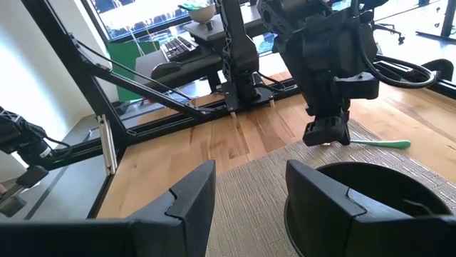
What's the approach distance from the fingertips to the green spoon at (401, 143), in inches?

9.9

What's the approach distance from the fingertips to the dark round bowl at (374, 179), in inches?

5.5

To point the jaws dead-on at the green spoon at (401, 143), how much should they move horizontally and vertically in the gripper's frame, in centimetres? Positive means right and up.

+26.8, -10.0

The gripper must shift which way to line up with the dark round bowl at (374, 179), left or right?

right

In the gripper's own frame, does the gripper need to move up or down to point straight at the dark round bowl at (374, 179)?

down

